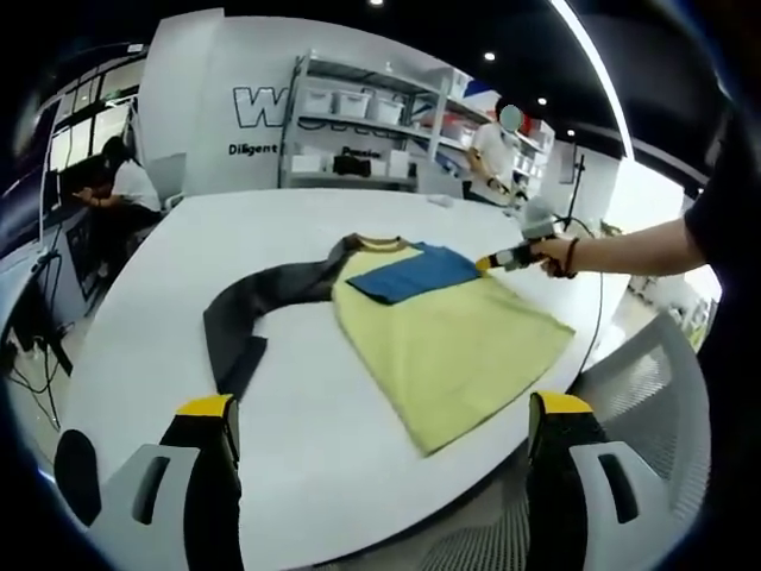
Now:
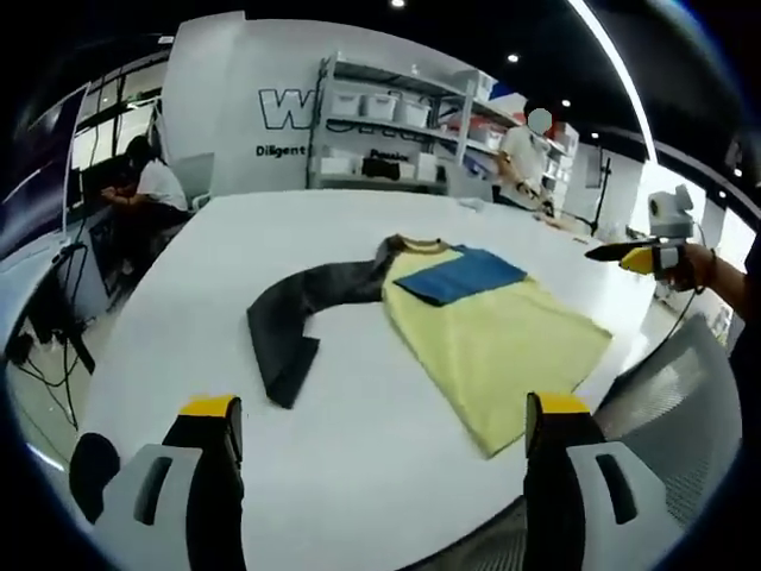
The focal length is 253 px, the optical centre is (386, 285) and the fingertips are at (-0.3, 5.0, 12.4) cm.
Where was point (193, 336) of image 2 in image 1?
[157, 338]
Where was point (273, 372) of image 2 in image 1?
[223, 372]
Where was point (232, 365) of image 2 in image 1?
[190, 366]
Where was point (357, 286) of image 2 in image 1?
[308, 286]
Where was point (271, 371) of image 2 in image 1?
[222, 371]
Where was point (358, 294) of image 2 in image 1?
[309, 294]
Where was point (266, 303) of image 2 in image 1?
[220, 306]
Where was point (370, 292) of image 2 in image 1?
[320, 291]
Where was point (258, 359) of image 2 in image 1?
[211, 360]
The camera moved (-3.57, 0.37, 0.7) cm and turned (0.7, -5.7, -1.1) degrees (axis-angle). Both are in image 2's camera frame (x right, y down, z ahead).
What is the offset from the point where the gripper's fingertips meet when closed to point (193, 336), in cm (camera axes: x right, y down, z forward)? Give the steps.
Match in image 1: (157, 338)
Lens distortion: too large to triangulate
Estimated depth ~ 23.0 cm
Right of the camera ~ -22.8 cm
Down from the camera ~ 6.0 cm
From the fingertips = (right, down, depth) - fingertips = (-22.8, 6.0, 23.0) - (-0.3, 5.0, 12.4) = (-22.5, 1.0, 10.6) cm
Between the fingers? no
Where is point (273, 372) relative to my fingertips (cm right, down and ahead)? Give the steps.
Match in image 1: (223, 372)
Lens distortion: too large to triangulate
Estimated depth ~ 20.9 cm
Right of the camera ~ -10.5 cm
Down from the camera ~ 8.1 cm
From the fingertips = (right, down, depth) - fingertips = (-10.5, 8.1, 20.9) - (-0.3, 5.0, 12.4) = (-10.2, 3.1, 8.5) cm
Between the fingers? no
